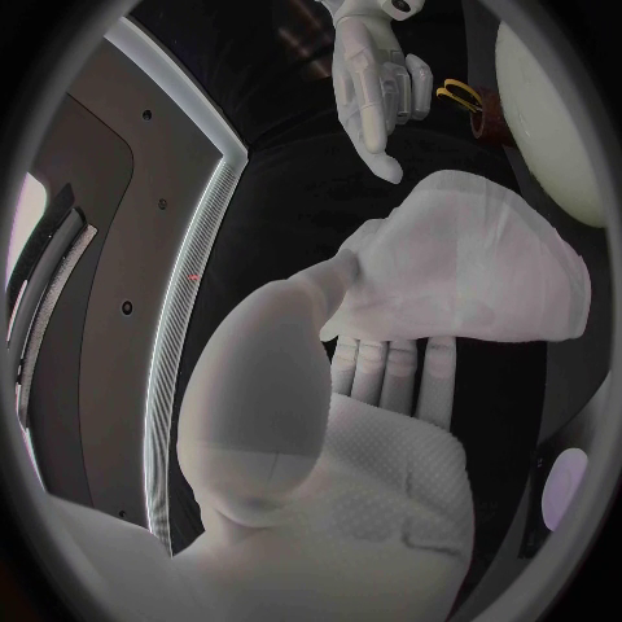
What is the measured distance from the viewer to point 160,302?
0.930m

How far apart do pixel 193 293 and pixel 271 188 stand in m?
0.818

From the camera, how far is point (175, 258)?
98.2 cm

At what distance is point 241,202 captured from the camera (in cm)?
112.5

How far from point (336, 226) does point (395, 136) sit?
514mm

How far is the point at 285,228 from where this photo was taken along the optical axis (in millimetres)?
868

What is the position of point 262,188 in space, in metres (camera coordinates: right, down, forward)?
(-0.338, -0.660, 1.038)

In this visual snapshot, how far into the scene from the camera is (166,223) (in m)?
0.879

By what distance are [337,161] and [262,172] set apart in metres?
0.591

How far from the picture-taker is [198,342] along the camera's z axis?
1.063 meters

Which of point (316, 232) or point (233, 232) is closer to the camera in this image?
point (316, 232)

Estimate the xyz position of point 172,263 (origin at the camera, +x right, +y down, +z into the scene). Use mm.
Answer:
(-964, -269, 971)

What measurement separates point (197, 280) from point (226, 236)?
1.115 ft

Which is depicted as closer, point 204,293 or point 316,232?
point 316,232

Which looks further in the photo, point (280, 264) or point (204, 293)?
point (204, 293)

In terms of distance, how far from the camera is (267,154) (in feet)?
3.629

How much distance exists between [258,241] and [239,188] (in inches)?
23.20

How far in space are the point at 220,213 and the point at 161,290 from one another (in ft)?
2.095

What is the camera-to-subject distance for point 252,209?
104.5cm

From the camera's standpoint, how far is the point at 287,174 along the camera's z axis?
94.8 cm

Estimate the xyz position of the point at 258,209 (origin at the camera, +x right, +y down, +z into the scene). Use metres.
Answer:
(-0.345, -0.522, 1.012)
